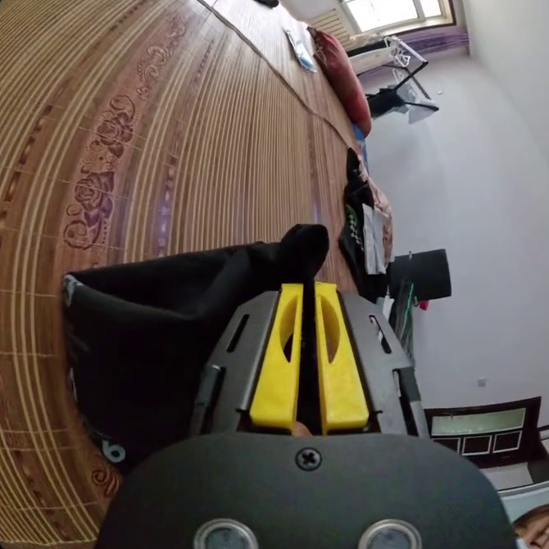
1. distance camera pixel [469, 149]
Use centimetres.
387.5
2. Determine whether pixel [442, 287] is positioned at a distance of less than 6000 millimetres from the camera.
yes
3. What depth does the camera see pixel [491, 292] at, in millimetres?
3697
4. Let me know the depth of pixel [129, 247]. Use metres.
0.467
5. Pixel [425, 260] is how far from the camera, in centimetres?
368.5
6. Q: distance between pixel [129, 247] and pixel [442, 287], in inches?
175.1
